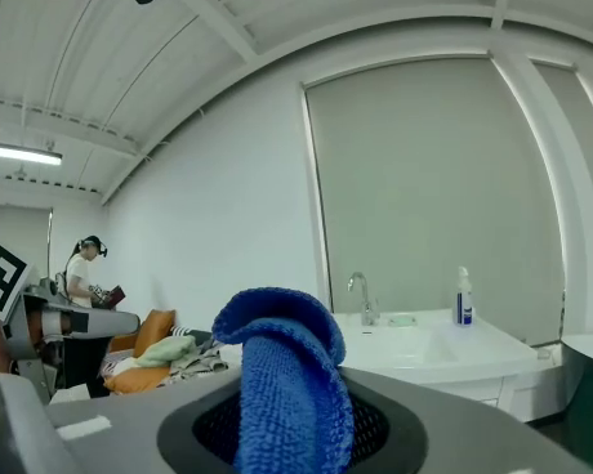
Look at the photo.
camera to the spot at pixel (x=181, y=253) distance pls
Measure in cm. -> Roughly 159.8 cm.
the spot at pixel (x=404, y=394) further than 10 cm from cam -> No.
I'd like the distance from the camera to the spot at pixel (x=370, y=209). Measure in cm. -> Roughly 113.7 cm.
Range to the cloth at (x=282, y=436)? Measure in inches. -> Roughly 1.5 in.
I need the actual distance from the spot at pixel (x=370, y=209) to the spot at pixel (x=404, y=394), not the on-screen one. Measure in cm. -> Roughly 117.6 cm.
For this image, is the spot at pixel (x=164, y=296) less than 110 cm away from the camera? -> No.
